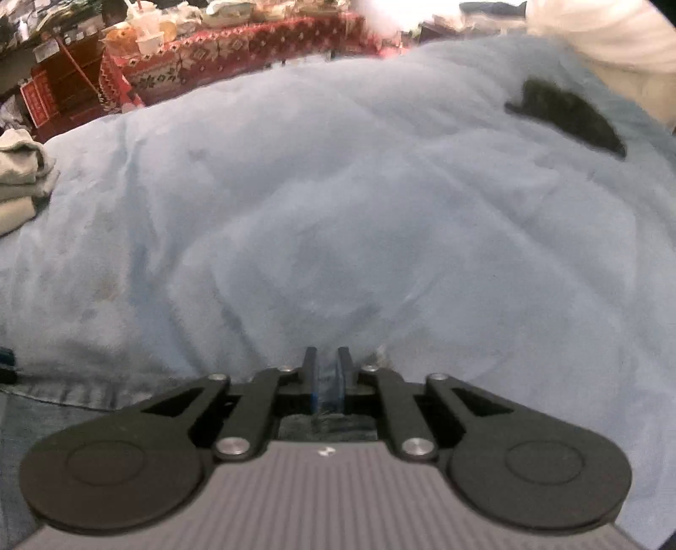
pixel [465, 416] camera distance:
6.4 cm
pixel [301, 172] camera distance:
25.6 cm
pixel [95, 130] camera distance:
26.5 cm
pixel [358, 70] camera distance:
39.8 cm
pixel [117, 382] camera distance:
15.2 cm
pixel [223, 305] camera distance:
18.6 cm
